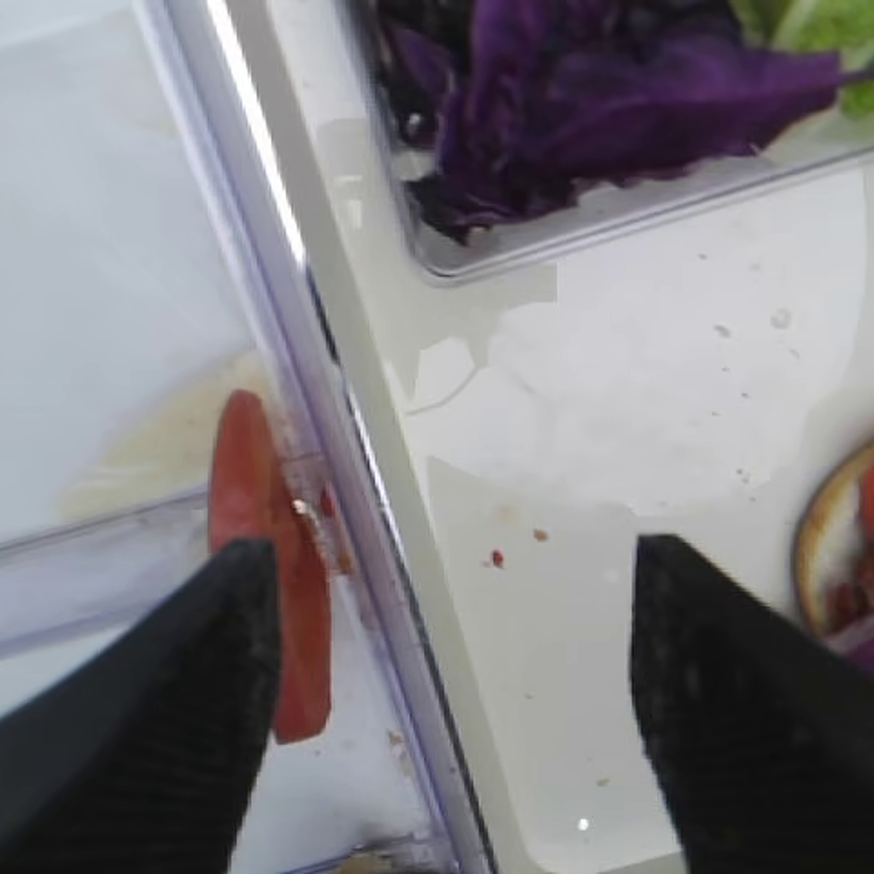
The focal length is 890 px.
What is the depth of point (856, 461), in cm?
26.6
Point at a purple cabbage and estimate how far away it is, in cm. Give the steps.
Pixel: (541, 101)
Edge pixels: (397, 121), (796, 121)
Span in pixels = 796 - 397 = 399 px
Actual span ≈ 9.9 cm
Depth = focal length * actual span / span in pixels = 890 * 9.9 / 399 = 22.1 cm
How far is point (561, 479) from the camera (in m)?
0.27
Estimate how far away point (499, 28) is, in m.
0.20
